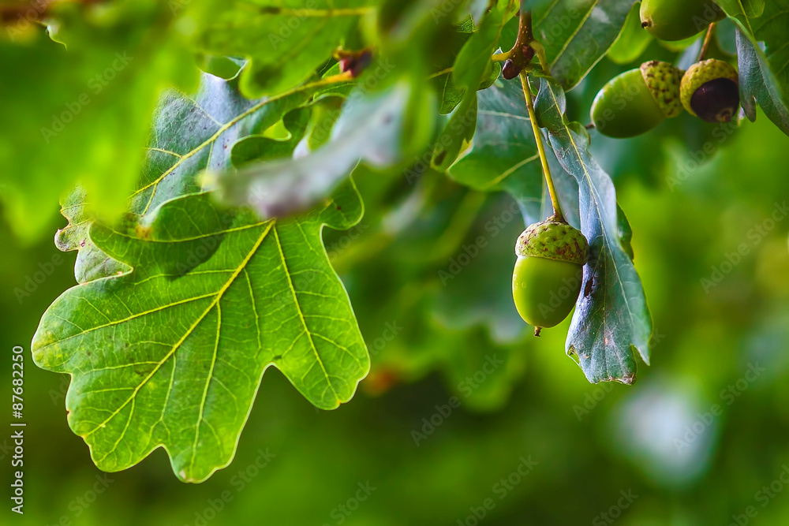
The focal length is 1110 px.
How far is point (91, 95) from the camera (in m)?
0.19
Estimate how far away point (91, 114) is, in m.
0.18
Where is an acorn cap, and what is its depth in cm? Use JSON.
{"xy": [553, 242], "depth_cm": 24.6}
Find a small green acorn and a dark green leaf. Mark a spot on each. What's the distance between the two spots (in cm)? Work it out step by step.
Small green acorn: at (548, 271), depth ~ 24.2 cm
Dark green leaf: at (607, 264), depth ~ 23.8 cm
Gap in the image plane ~ 1.2 cm
Depth gap = 24.2 - 23.8 = 0.4 cm
Distance = sqrt(gap in the image plane**2 + depth gap**2) = sqrt(1.2**2 + 0.4**2) = 1.3 cm
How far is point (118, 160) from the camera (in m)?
0.19
